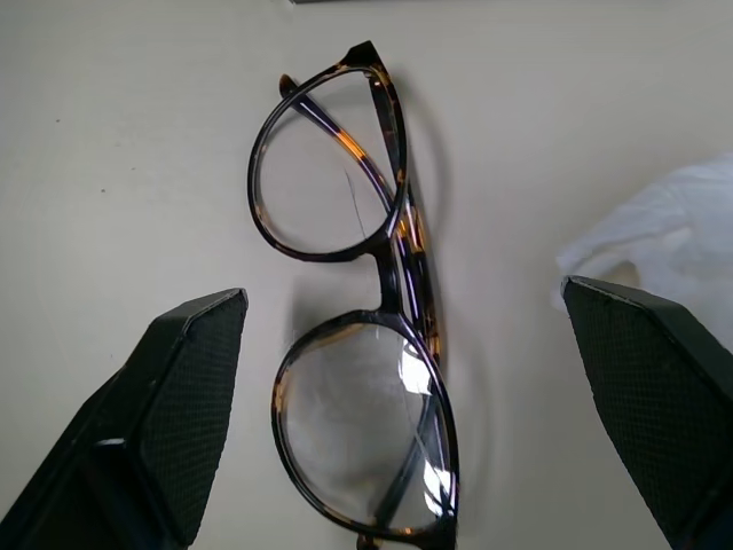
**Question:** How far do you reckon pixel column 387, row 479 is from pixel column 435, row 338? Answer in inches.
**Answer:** 1.5 inches.

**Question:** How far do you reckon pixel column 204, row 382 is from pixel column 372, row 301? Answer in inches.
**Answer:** 2.5 inches.

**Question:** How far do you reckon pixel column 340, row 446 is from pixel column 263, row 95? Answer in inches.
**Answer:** 4.2 inches.

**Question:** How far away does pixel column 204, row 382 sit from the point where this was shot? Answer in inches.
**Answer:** 2.9 inches.

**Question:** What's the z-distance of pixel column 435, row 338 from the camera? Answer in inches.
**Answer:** 5.0 inches.

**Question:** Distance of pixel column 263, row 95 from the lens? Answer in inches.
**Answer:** 5.5 inches.

